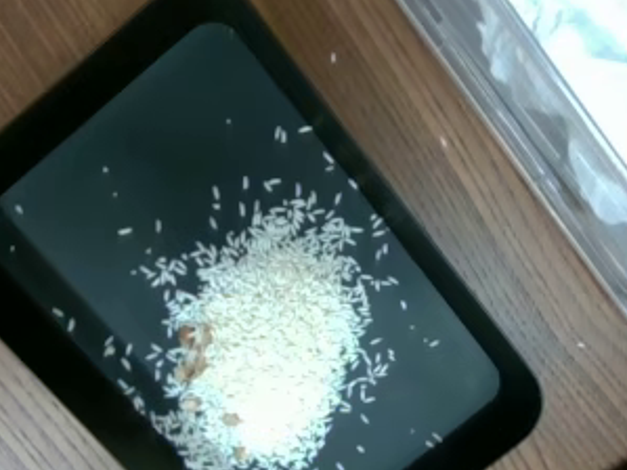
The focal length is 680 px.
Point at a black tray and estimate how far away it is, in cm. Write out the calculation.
Pixel: (143, 137)
Endpoints: (89, 427), (382, 182)
Apparent size = √((382 − 89)² + (427 − 182)²) = 382 px
Actual size ≈ 20.4 cm
Distance = focal length × actual size ÷ apparent size = 680 × 20.4 ÷ 382 = 36.3 cm
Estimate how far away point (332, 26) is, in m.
0.337
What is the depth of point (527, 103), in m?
0.339
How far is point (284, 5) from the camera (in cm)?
33.3
